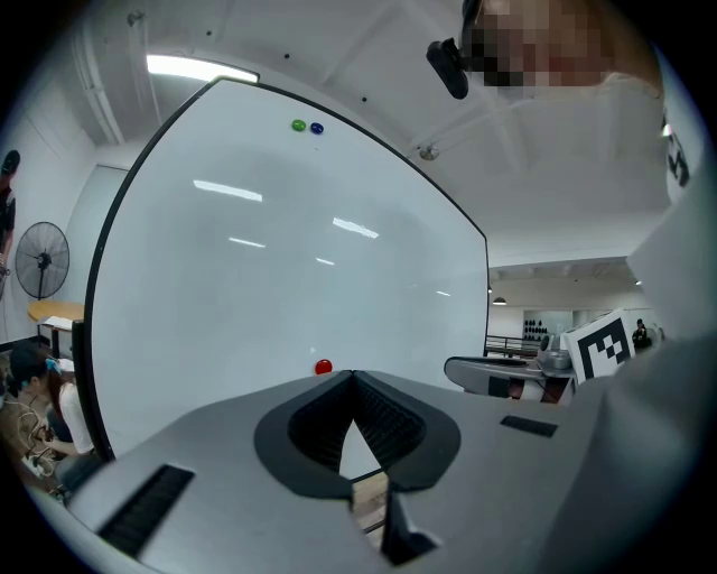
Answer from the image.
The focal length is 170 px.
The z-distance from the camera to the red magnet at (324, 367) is 25.8 cm.
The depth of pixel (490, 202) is 218.8 cm.
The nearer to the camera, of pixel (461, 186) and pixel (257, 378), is pixel (257, 378).
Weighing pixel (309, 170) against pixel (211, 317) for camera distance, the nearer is pixel (211, 317).
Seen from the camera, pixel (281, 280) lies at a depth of 23.6 cm.
